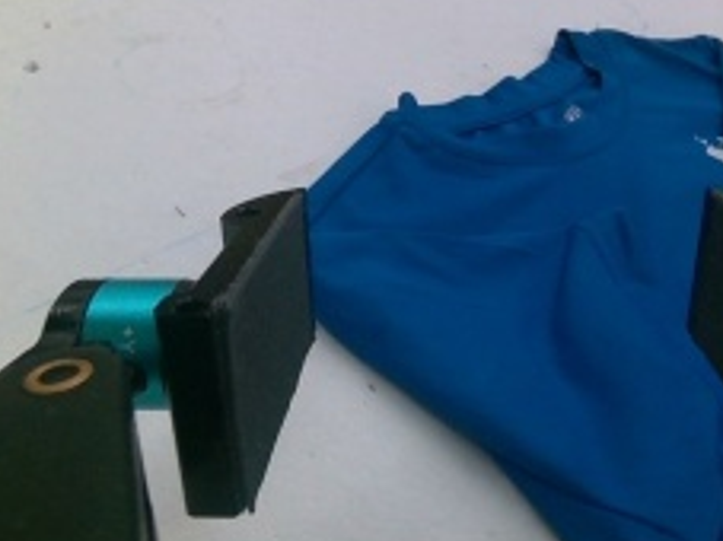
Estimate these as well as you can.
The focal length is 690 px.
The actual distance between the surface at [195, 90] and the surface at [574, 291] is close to 0.167 meters.
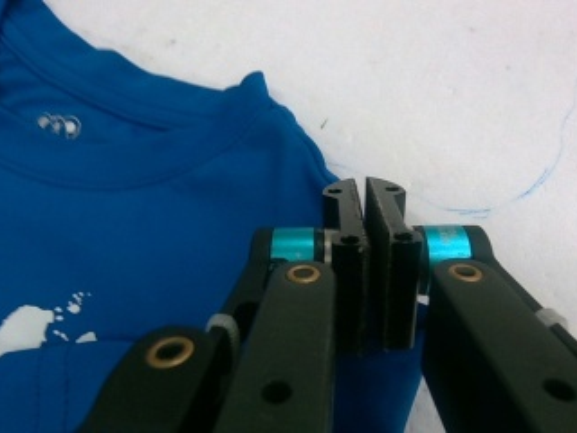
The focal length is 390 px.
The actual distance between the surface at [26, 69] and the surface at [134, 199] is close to 0.081 meters.
